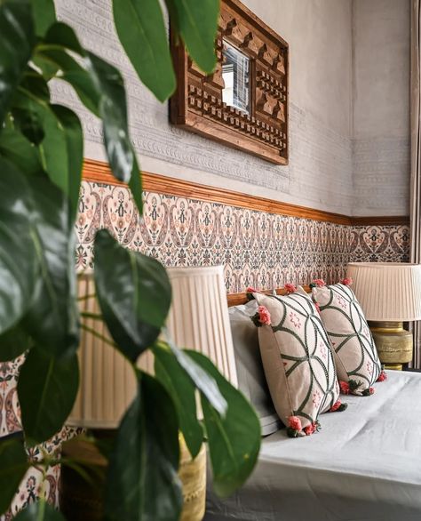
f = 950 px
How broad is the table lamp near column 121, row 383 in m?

0.34 m

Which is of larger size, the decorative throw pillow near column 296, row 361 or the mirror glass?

The decorative throw pillow

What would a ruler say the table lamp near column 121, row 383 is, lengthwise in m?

0.59 m

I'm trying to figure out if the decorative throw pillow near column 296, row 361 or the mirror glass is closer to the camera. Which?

The decorative throw pillow

